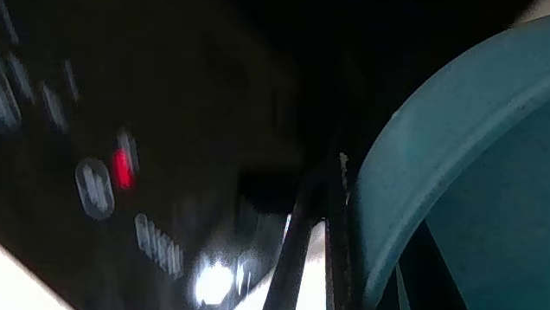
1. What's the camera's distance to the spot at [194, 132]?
7.7 inches
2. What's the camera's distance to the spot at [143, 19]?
7.6 inches
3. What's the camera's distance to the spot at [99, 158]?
7.9 inches
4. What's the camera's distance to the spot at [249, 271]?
7.9 inches
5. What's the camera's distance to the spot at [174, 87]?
7.6 inches
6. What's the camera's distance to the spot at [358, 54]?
7.6 inches
